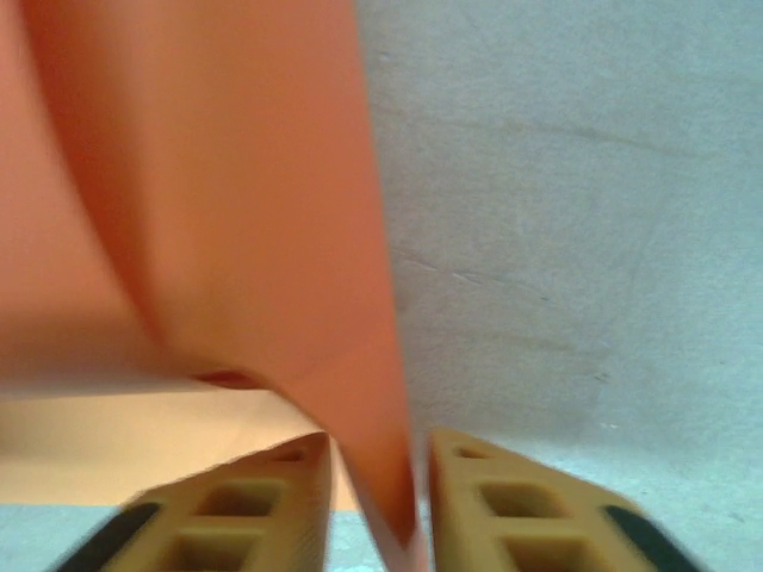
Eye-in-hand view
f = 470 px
EE vertical move in image to aim at the orange paper @ (192, 201) ... Up.
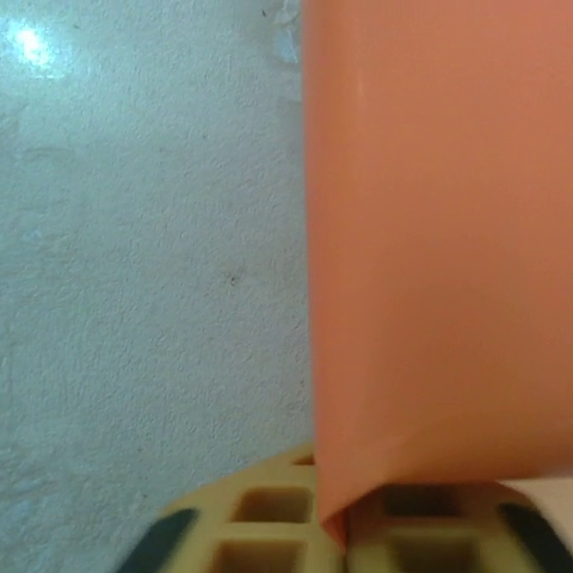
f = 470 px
EE vertical move in image to aim at the orange paper @ (517, 158) ... Up.
